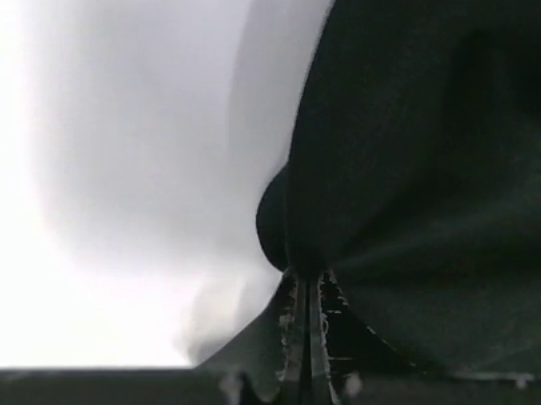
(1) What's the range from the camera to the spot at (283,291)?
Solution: 12.4 cm
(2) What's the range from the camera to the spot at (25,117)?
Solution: 13.5 cm
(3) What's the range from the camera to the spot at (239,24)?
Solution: 12.0 cm
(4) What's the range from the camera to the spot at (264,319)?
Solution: 10.5 cm
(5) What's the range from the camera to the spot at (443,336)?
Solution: 16.2 cm
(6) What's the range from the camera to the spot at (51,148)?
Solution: 13.9 cm
